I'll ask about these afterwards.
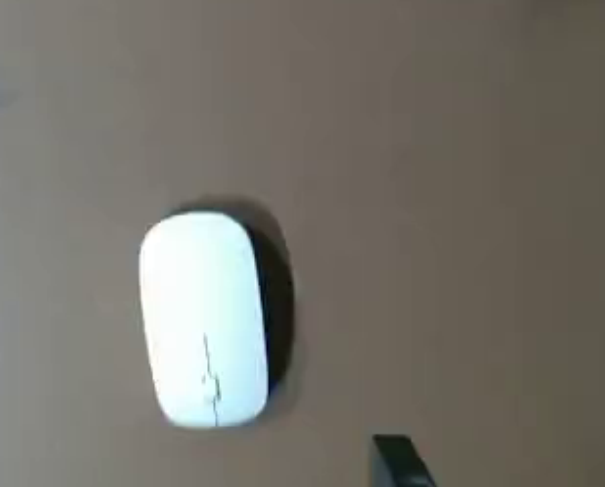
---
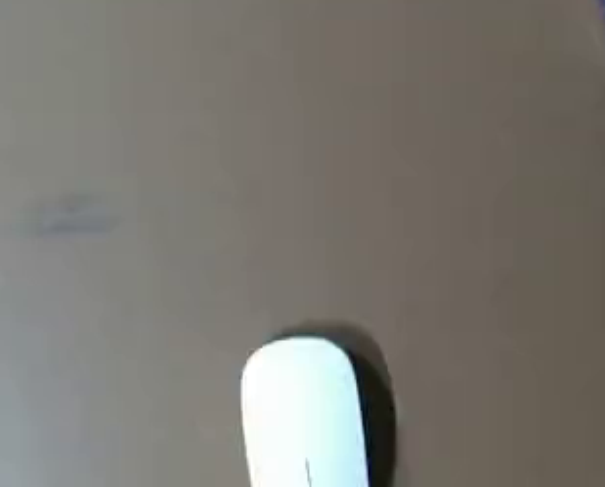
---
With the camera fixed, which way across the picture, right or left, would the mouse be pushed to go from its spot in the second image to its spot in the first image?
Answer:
left
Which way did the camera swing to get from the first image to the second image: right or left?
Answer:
left
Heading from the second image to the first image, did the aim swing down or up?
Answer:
down
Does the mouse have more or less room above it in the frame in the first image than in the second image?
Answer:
less
